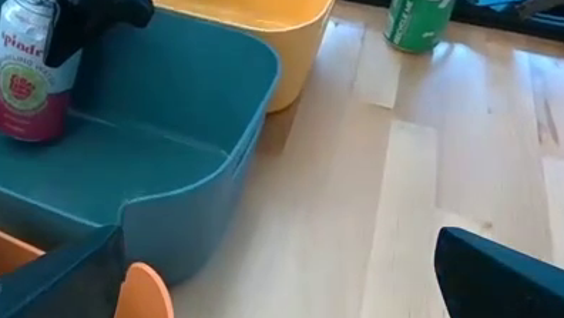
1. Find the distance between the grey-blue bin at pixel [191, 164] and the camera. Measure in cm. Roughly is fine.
That's 41cm.
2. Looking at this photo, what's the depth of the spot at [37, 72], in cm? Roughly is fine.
34cm.
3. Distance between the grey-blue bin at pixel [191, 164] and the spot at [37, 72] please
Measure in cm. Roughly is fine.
They're about 15cm apart.
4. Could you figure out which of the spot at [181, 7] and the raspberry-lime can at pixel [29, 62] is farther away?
The spot at [181, 7] is deeper.
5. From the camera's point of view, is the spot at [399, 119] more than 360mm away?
Yes.
